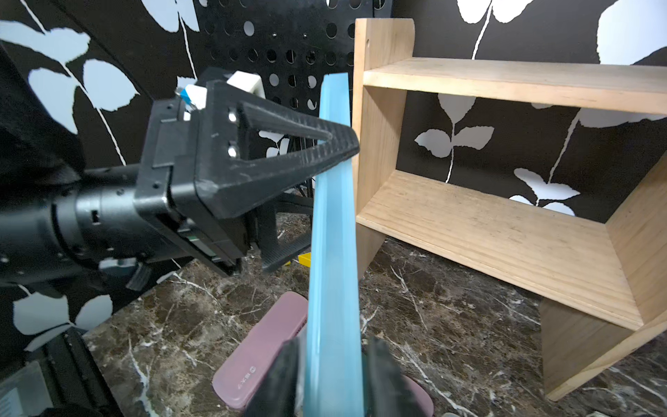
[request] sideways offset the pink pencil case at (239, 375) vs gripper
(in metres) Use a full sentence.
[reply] The left-right offset of the pink pencil case at (239, 375) with respect to the end effector is 0.029 meters left.
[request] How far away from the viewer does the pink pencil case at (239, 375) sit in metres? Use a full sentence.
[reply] The pink pencil case at (239, 375) sits 0.074 meters from the camera.
